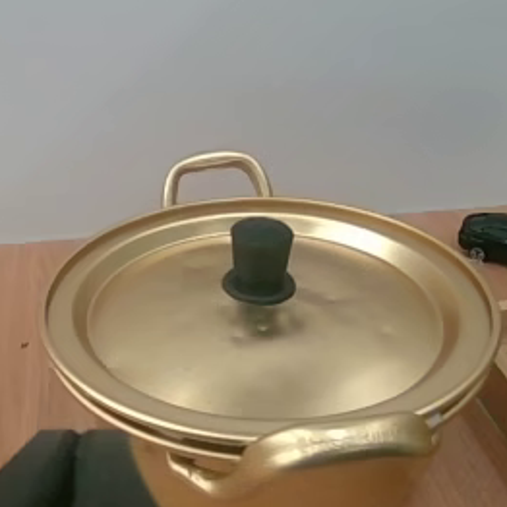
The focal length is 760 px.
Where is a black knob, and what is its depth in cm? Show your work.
Location: (258, 279)
Edge pixels: (259, 217), (259, 304)
Span in pixels = 304 − 217 = 87 px
Actual span ≈ 3.2 cm
Distance from the camera = focal length × actual span ÷ span in pixels = 760 × 3.2 ÷ 87 = 28.0 cm
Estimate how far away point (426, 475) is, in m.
0.31
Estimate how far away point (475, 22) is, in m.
0.45
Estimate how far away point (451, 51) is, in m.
0.46
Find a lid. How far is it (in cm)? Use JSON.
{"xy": [240, 318], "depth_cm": 27.4}
